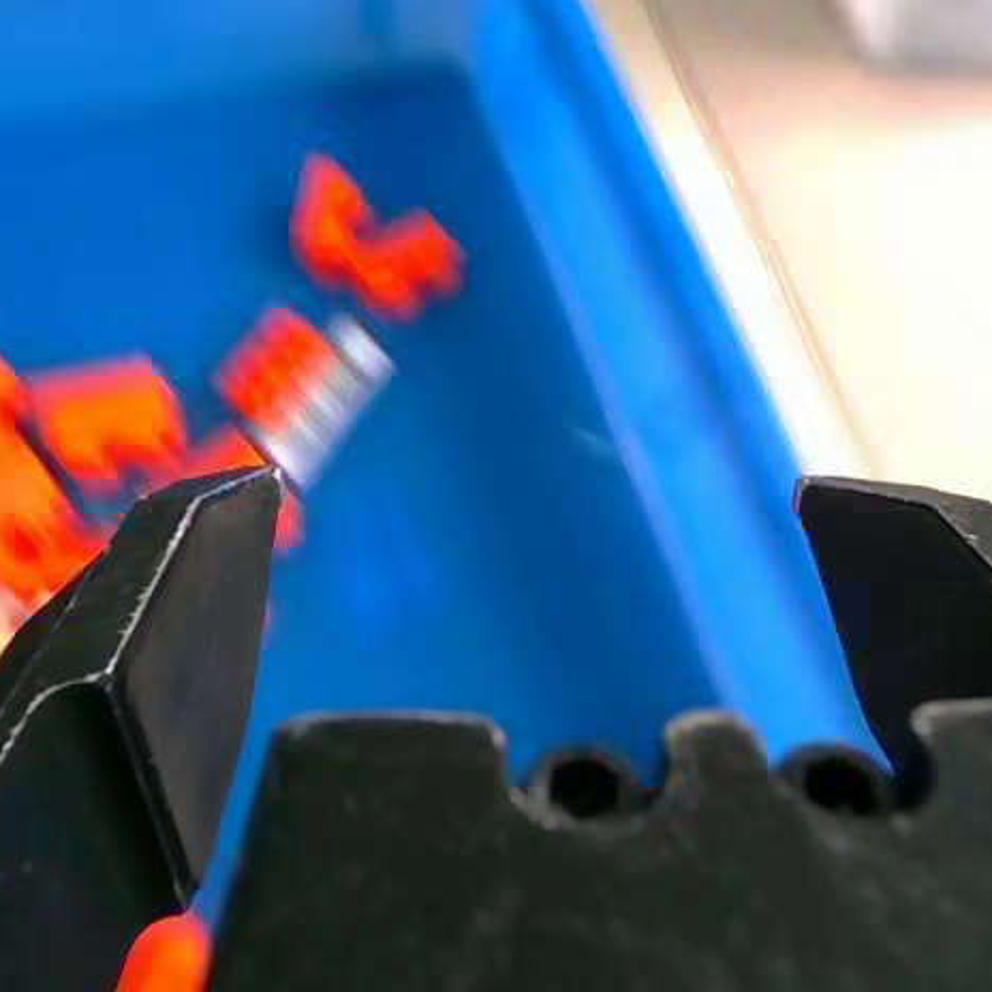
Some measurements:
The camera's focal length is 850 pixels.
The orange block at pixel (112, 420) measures 0.034 m across.
